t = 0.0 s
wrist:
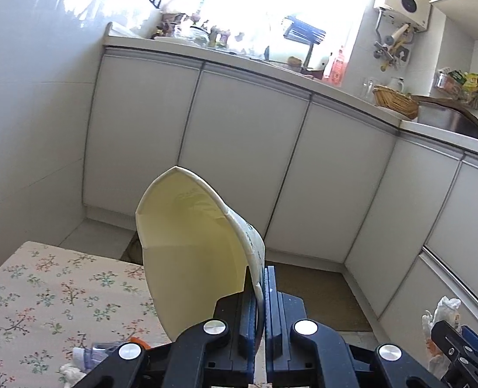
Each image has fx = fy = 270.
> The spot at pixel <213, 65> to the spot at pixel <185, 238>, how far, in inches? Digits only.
33.7
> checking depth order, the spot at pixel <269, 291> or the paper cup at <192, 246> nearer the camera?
spot at pixel <269, 291>
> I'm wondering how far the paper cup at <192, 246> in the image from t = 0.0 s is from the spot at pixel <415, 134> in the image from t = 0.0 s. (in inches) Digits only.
39.1
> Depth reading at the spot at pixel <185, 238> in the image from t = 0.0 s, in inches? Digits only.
5.4
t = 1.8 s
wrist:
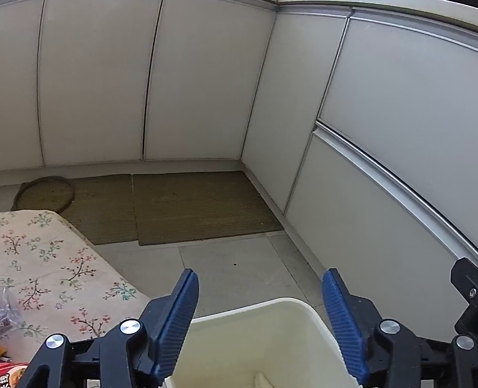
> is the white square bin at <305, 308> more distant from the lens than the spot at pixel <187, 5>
no
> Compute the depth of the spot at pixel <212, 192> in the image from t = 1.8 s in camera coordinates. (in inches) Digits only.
40.1
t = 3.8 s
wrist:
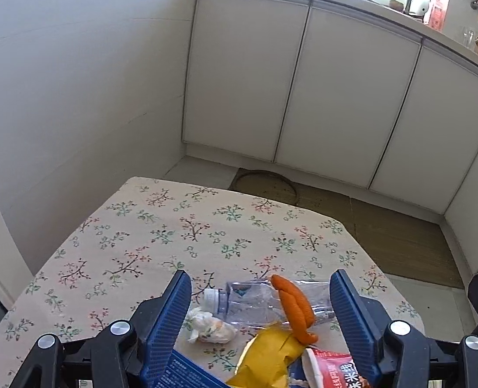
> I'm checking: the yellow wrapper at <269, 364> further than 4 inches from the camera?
yes
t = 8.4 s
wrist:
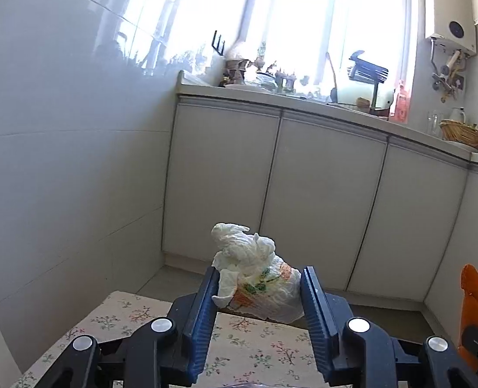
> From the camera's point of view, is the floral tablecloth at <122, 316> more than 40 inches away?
no
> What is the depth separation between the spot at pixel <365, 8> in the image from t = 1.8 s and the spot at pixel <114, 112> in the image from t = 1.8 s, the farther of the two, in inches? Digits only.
14.1
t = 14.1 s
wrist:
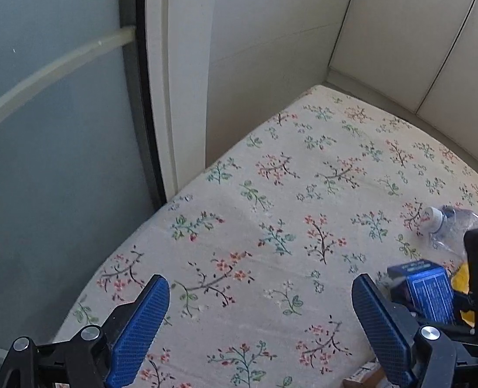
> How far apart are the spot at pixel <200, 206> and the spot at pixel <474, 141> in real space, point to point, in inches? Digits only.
41.1
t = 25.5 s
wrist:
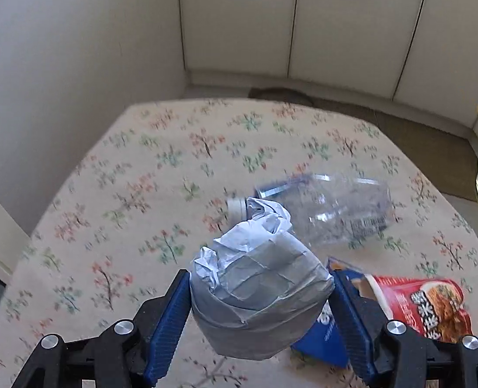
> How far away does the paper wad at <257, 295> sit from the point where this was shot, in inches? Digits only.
3.4
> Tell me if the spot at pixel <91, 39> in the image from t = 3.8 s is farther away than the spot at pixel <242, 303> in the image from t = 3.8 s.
yes
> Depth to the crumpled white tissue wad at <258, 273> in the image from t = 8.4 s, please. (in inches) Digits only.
4.4
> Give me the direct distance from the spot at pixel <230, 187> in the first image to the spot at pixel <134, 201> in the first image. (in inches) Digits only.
15.3
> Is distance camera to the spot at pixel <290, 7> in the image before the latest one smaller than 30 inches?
yes
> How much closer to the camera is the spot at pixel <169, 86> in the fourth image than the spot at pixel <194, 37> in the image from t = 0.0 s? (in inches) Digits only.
10.6
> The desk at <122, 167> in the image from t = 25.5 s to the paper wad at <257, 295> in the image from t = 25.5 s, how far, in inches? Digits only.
12.7
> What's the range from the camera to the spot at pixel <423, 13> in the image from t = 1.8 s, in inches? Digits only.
12.7
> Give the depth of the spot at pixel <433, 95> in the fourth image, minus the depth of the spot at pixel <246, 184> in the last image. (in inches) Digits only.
35.0
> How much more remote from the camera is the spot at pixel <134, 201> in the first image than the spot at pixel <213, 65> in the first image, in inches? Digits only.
6.6
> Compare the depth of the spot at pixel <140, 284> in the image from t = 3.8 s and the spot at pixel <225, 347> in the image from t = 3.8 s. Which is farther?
spot at pixel <140, 284> in the image from t = 3.8 s
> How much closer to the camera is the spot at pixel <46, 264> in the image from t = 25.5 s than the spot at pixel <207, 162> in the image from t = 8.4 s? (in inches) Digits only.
29.1
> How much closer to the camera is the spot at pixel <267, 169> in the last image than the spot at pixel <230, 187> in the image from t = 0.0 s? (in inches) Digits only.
26.5
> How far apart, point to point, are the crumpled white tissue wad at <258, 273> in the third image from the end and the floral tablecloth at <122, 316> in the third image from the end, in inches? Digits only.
18.2
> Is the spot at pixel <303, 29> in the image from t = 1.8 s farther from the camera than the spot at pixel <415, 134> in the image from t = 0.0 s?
no
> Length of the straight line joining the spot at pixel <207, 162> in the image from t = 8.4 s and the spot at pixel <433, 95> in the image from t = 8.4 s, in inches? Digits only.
53.5
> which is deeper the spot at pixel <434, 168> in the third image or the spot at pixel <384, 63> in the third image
spot at pixel <434, 168> in the third image
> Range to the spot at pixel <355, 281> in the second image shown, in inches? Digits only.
21.7
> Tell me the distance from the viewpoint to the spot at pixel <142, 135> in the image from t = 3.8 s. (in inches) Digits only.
31.6
